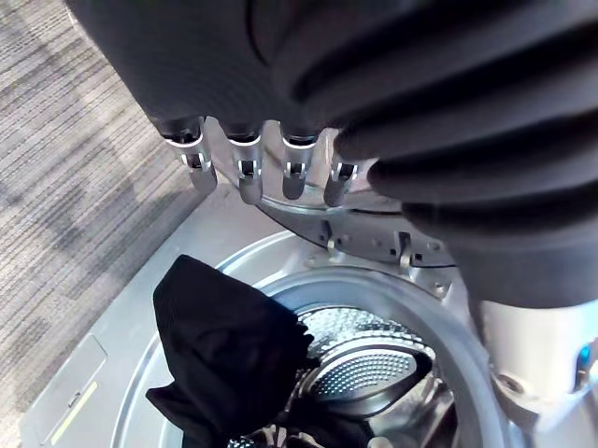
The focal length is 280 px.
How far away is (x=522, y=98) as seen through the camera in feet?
0.145

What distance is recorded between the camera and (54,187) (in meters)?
0.456

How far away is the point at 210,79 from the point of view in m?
0.071

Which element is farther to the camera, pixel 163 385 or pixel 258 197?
pixel 163 385

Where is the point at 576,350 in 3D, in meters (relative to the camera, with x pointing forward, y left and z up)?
(0.079, -0.076, -0.033)

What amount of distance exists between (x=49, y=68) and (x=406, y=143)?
585 millimetres

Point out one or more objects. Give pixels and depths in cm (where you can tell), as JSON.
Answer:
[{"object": "perforated drum", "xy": [364, 370]}, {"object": "black cloth", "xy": [233, 354], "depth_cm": 31.8}]

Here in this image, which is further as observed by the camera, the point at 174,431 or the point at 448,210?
the point at 174,431

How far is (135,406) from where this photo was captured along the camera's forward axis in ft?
1.036

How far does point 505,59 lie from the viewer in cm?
4.5

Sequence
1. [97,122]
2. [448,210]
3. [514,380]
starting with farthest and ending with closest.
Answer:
[97,122], [514,380], [448,210]

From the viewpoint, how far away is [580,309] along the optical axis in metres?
0.067

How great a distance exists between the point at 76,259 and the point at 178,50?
578 millimetres

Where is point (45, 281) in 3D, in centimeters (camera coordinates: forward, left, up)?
(47.6, 43.5, -7.8)

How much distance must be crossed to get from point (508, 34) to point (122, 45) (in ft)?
0.251

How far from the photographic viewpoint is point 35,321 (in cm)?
47.8

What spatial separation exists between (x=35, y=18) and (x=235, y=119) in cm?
55.0

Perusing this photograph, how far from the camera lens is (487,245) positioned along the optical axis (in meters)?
0.061
